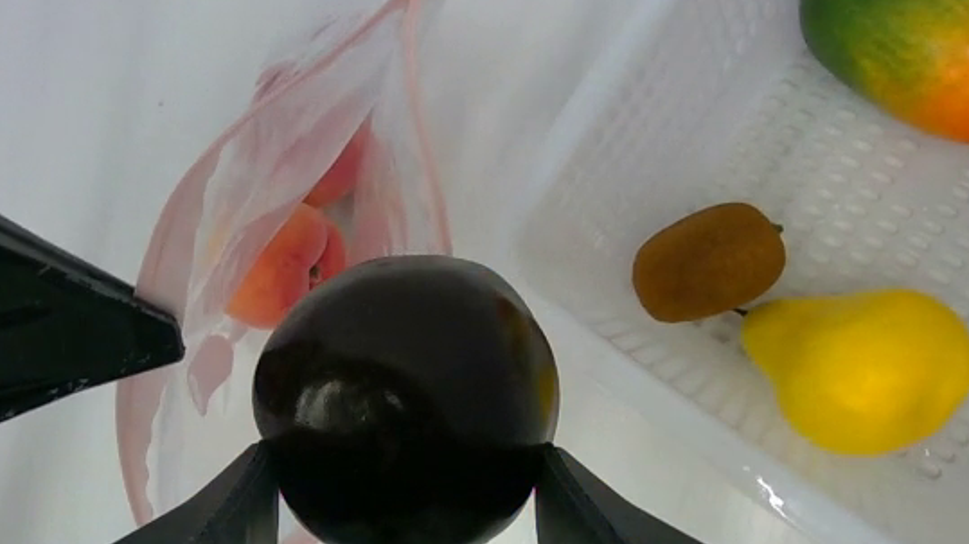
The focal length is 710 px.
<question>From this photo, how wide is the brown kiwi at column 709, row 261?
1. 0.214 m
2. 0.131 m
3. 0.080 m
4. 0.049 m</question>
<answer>4</answer>
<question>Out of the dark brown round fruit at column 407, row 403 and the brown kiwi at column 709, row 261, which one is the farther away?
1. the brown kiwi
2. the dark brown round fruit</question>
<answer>1</answer>
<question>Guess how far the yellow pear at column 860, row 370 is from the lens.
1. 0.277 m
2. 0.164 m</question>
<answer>1</answer>
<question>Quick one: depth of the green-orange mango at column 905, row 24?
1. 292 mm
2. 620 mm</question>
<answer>1</answer>
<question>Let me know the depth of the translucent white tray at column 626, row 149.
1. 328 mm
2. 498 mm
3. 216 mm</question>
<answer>1</answer>
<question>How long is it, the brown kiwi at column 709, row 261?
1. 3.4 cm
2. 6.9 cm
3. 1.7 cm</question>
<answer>2</answer>
